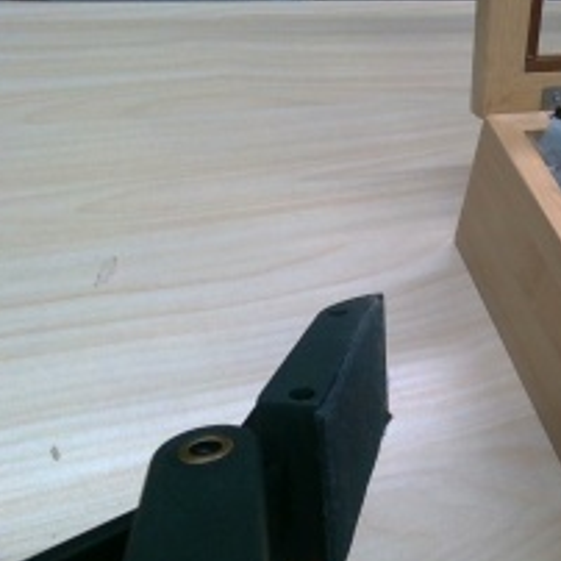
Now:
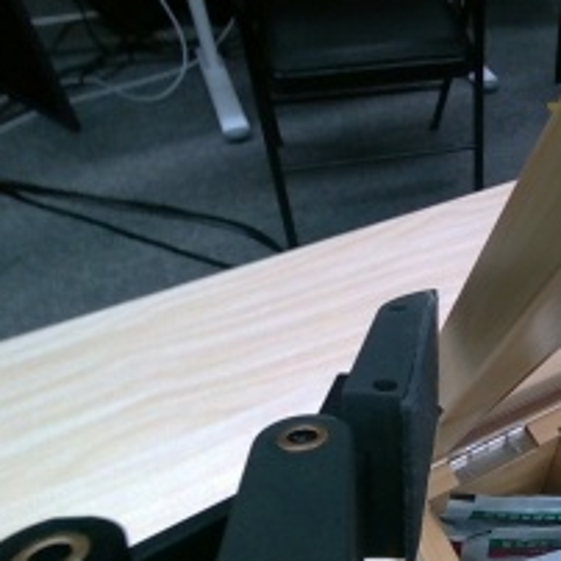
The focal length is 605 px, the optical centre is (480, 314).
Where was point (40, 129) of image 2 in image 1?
out of view
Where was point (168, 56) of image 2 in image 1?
out of view
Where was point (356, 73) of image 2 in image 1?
out of view
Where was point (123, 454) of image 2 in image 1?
[191, 110]
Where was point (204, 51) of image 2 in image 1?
out of view
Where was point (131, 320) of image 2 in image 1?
[207, 14]
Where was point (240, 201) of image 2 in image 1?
hidden
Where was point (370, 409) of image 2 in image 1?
on the gripper
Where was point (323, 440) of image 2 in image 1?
on the gripper
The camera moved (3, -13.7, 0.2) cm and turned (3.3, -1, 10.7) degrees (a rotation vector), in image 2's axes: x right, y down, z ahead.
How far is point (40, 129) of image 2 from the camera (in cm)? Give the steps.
Same point in image 1: out of view, so can't triangulate
Estimated depth ≈ 157.5 cm
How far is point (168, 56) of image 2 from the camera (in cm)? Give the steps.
Same point in image 1: out of view, so can't triangulate
Estimated depth ≈ 185.8 cm
